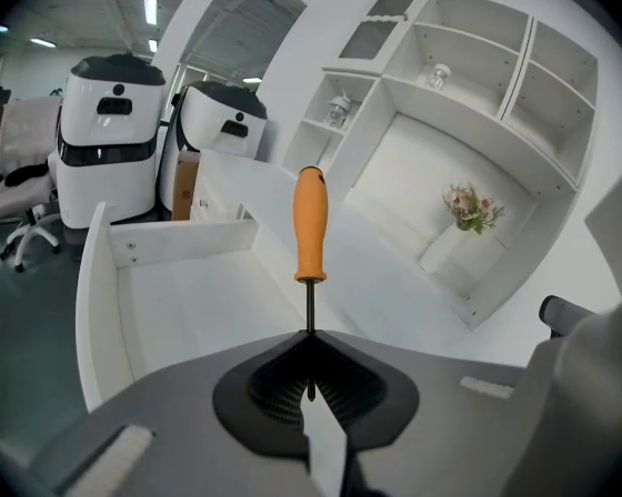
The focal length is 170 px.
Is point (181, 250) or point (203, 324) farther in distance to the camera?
point (181, 250)

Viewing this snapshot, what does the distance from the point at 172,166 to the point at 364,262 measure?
1125mm

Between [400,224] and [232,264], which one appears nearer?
[232,264]

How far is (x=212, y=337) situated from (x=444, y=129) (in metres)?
0.932

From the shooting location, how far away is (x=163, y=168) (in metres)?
0.787

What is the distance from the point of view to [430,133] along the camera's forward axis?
529 mm

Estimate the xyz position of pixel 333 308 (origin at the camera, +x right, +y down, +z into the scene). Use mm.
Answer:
(30, 80, 211)

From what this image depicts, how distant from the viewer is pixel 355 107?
0.663 metres

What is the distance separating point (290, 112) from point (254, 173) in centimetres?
83.0

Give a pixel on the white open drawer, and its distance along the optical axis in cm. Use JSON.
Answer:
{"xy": [190, 304], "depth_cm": 23.0}

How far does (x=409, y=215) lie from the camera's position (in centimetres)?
64.4

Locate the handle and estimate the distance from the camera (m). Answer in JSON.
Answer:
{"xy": [309, 226], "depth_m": 0.118}

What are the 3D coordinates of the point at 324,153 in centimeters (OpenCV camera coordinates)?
(7.5, -50.9, 83.0)

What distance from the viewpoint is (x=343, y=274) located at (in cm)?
28.6

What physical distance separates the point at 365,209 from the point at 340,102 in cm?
46.8

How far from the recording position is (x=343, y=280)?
0.273 meters

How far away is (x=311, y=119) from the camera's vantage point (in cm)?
62.8

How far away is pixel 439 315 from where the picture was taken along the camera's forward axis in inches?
13.33

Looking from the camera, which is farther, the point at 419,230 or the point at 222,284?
the point at 419,230
